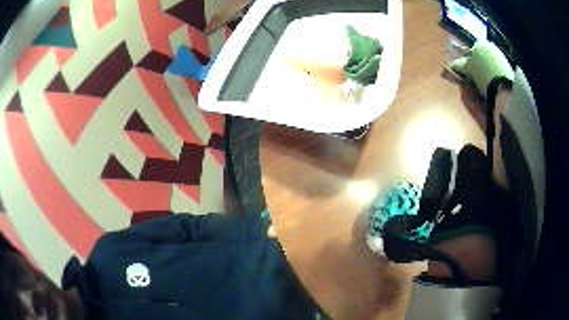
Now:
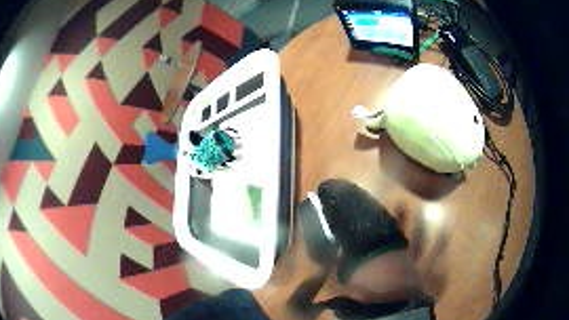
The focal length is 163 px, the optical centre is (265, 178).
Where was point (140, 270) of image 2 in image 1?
[123, 176]
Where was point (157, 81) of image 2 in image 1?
[209, 0]
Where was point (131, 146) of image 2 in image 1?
[159, 53]
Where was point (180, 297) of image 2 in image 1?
[156, 214]
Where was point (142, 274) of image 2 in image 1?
[124, 181]
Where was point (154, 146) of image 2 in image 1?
[183, 60]
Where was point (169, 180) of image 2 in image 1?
[185, 97]
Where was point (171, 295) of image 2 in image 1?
[147, 211]
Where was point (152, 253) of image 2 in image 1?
[143, 163]
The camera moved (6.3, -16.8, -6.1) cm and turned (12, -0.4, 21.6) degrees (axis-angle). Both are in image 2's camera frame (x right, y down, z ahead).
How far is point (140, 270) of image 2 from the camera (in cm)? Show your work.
In image 1: (123, 176)
Lens distortion: too large to triangulate
Depth ≈ 89.1 cm
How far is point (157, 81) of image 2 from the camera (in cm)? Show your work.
In image 1: (209, 0)
Lens distortion: too large to triangulate
Depth ≈ 154.5 cm
